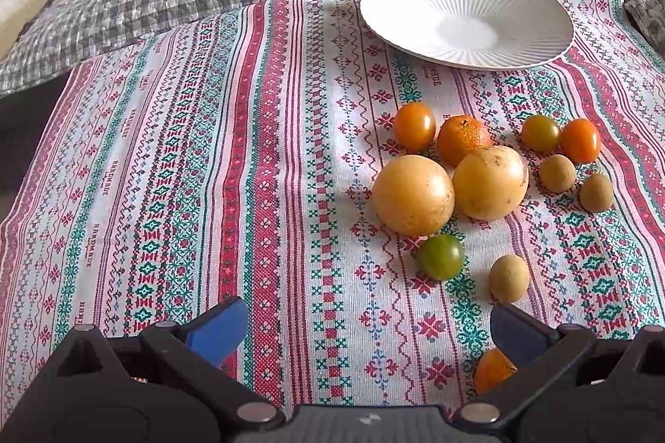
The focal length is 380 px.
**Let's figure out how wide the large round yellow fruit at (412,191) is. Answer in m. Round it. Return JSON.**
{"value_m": 0.05}

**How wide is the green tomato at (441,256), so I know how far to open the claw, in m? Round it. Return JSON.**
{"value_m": 0.03}

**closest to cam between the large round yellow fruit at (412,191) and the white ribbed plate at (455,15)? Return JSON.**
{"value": "large round yellow fruit"}

